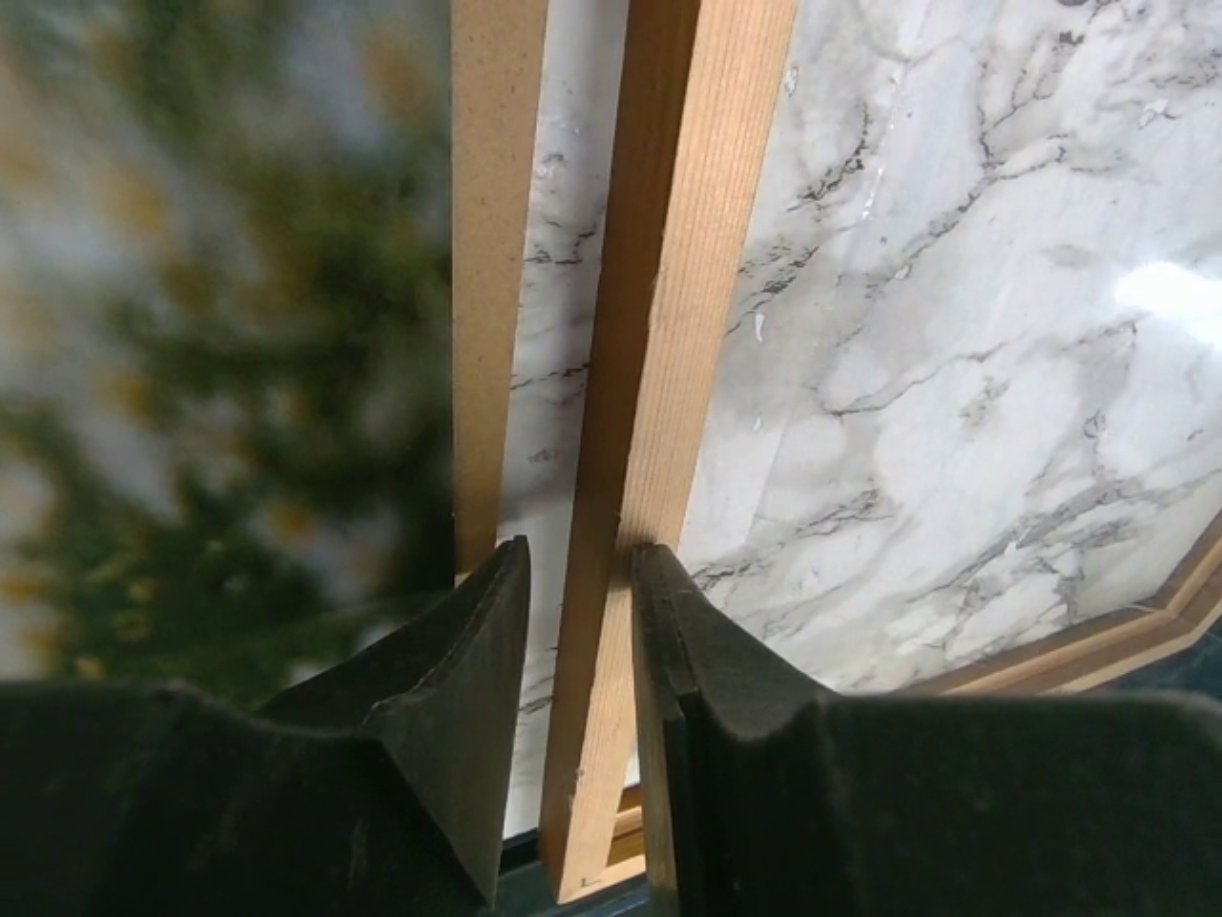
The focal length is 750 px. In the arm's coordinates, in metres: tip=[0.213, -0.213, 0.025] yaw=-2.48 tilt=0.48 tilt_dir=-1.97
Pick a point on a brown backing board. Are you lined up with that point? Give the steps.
Brown backing board: pixel (493, 268)
Where the gripper would land: (568, 535)
Error right in the image: about -0.010 m
Error up in the image: about 0.059 m
Image right, in the arm's axes = (cos(yaw), sin(yaw)) = (cos(-2.48), sin(-2.48)) = (-0.789, -0.614)
Image up, in the arm's axes = (-sin(yaw), cos(yaw)) = (0.614, -0.789)
Move = error right * image right + error up * image up = -0.010 * (-0.789, -0.614) + 0.059 * (0.614, -0.789) = (0.044, -0.040) m
Target = tip + move = (0.213, -0.213) + (0.044, -0.040) = (0.257, -0.253) m
Length of the move = sqrt(0.044^2 + (-0.040)^2) = 0.059 m
Lined up (within 0.02 m)? 0.059 >= 0.02, so no
